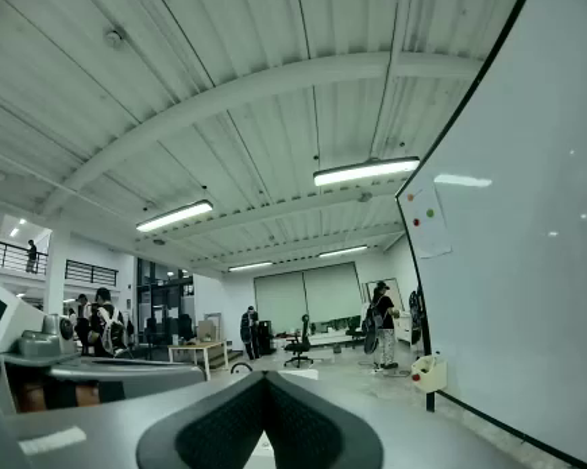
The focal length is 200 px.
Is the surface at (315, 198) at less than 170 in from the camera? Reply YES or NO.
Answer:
YES.
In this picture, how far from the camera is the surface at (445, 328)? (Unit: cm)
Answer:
64.3 cm.
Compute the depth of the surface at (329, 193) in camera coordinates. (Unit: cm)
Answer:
318.2 cm.
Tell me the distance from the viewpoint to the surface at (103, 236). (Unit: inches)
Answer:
104.5 in.
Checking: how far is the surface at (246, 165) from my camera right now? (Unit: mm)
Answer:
2354 mm.
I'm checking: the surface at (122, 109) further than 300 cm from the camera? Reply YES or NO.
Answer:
NO.
